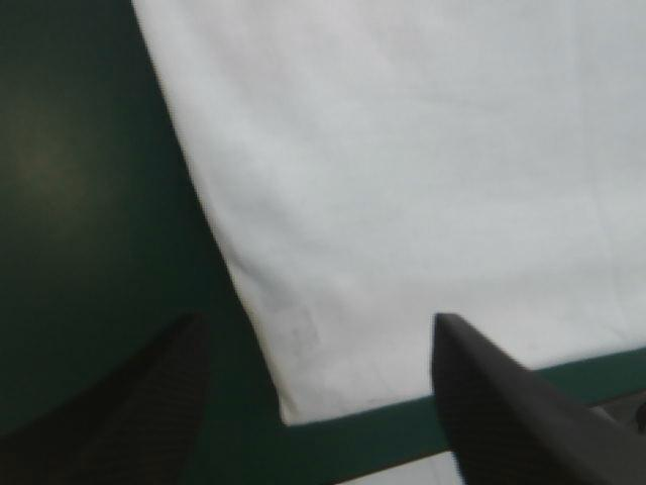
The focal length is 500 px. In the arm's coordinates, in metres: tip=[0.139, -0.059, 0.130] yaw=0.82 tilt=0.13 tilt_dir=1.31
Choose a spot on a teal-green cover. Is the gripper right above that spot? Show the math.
Teal-green cover: pixel (81, 202)
Where the gripper would land: (306, 266)
Error right in the picture ≈ -0.068 m
Error up in the picture ≈ 0.027 m
Picture right, in the arm's axes = (cos(yaw), sin(yaw)) = (cos(0.82), sin(0.82)) = (0.682, 0.731)
Picture up, in the arm's axes = (-sin(yaw), cos(yaw)) = (-0.731, 0.682)
Move = error right × picture right + error up × picture up = -0.068 × (0.682, 0.731) + 0.027 × (-0.731, 0.682) = (-0.066, -0.031) m
New position = tip + move = (0.139, -0.059) + (-0.066, -0.031) = (0.073, -0.090) m
Length of the move = √((-0.066)² + (-0.031)²) = 0.073 m
Lined up (within 0.02 m)? 0.073 ≥ 0.02, so no
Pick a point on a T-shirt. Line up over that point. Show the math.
T-shirt: pixel (405, 182)
Where the gripper would land: (306, 266)
Error right in the picture ≈ 0.034 m
Error up in the picture ≈ 0.026 m
Picture right, in the arm's axes = (cos(yaw), sin(yaw)) = (cos(0.82), sin(0.82)) = (0.682, 0.731)
Picture up, in the arm's axes = (-sin(yaw), cos(yaw)) = (-0.731, 0.682)
Move = error right × picture right + error up × picture up = 0.034 × (0.682, 0.731) + 0.026 × (-0.731, 0.682) = (0.004, 0.043) m
New position = tip + move = (0.139, -0.059) + (0.004, 0.043) = (0.143, -0.016) m
Length of the move = √(0.004² + 0.043²) = 0.043 m
Lined up before the move (within 0.02 m)? 0.043 ≥ 0.02, so no
